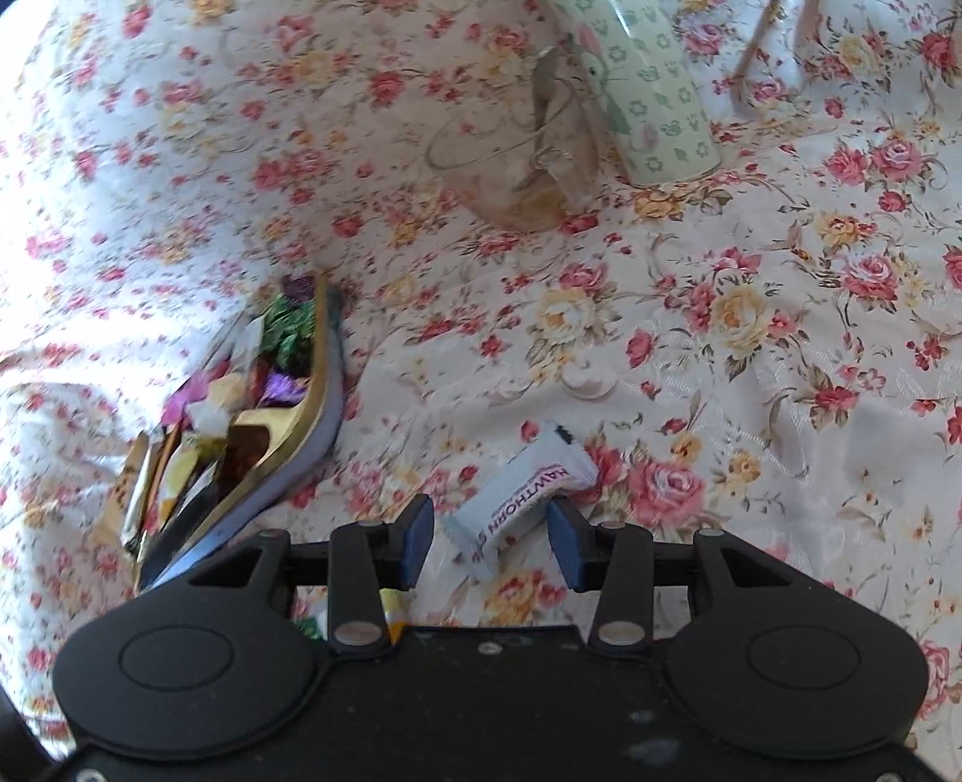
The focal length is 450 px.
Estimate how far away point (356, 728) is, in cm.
3.9
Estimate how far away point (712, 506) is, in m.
0.141
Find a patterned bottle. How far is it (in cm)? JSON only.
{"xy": [632, 61], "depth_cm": 19.1}
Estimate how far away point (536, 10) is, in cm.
22.3
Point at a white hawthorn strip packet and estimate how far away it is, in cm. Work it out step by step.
Position in the image: (552, 462)
Edges: (461, 552), (583, 448)
Size in the image = √((583 - 461)² + (552 - 448)²) = 160 px
Physical size ≈ 6.5 cm
Depth = focal length · physical size / size in the image = 450 · 6.5 / 160 = 18.3 cm
